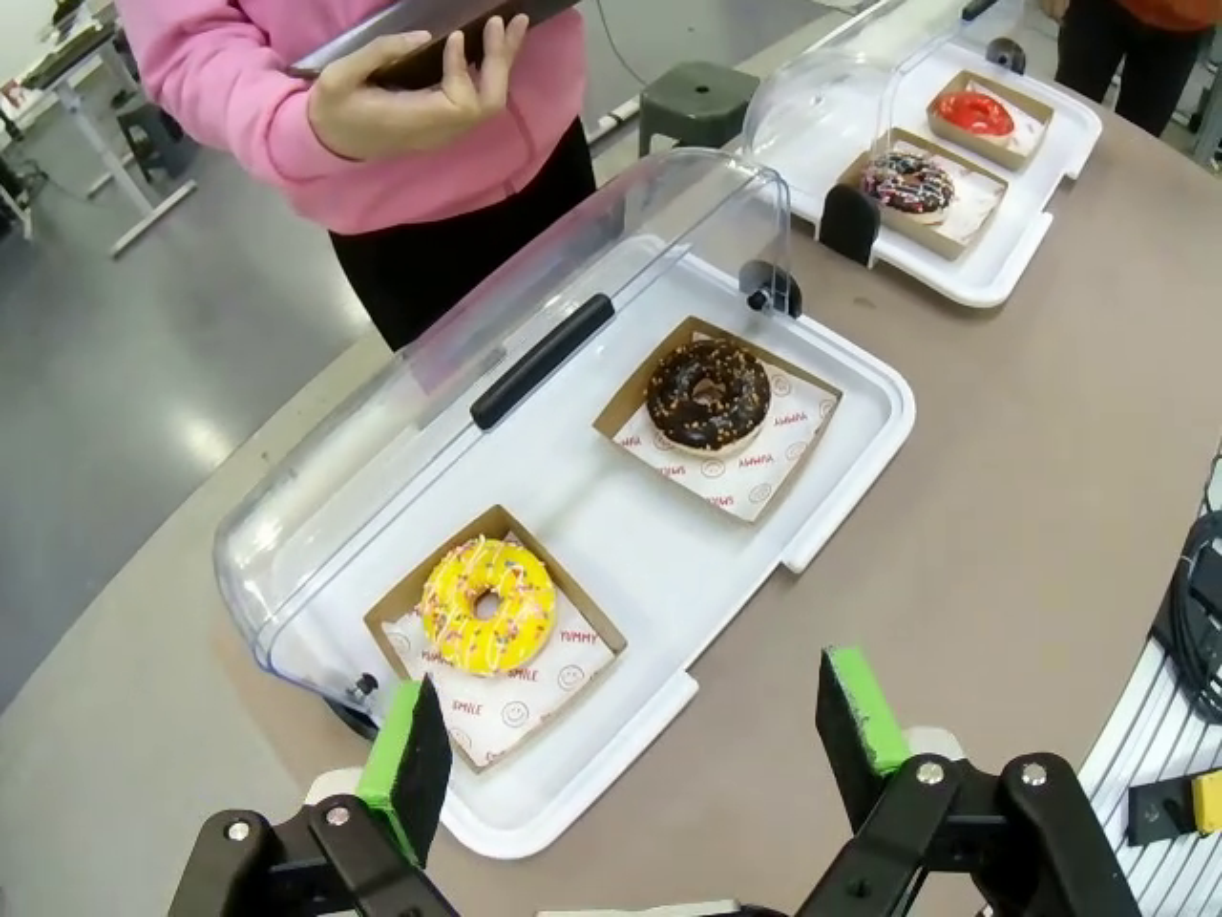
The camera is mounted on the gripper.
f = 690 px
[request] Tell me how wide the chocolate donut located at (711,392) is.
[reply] The real-world width of the chocolate donut located at (711,392) is close to 0.092 m.
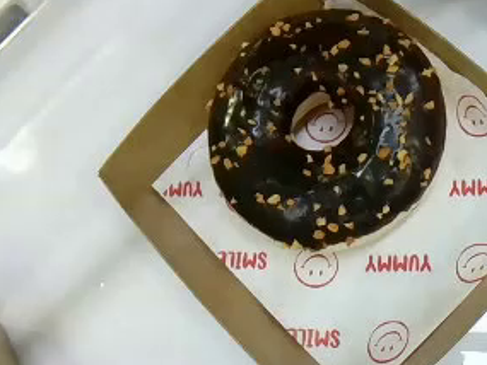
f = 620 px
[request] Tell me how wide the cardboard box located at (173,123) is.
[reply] The real-world width of the cardboard box located at (173,123) is close to 0.148 m.
